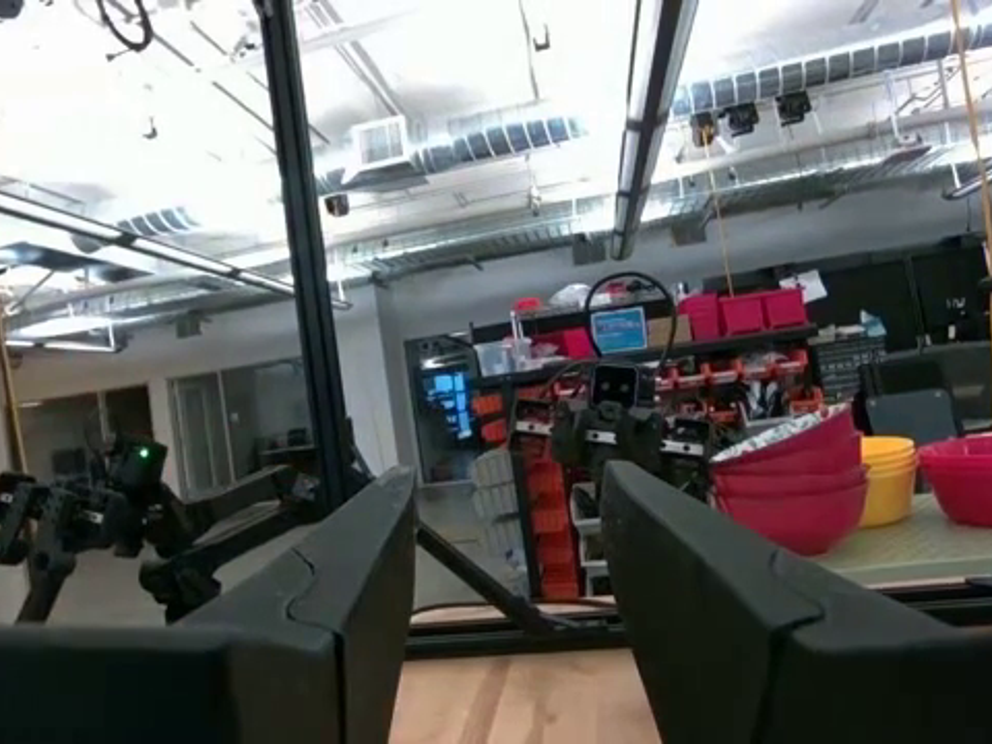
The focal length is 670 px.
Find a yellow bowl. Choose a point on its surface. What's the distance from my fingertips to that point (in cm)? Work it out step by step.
Where the fingertips would meet: at (503, 490), depth ~ 10.9 cm
Yellow bowl: at (887, 503), depth ~ 57.1 cm
Ahead = object depth - fingertip depth = 57.1 - 10.9 = 46.2 cm
Right of the fingertips ~ 37.8 cm
Down from the fingertips ~ 9.1 cm
Total distance = sqrt(ahead**2 + right**2 + down**2) = sqrt(46.2**2 + 37.8**2 + 9.1**2) = 60.4 cm
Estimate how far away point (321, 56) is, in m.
3.14
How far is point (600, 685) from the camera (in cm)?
65.1
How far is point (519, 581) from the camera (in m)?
2.60
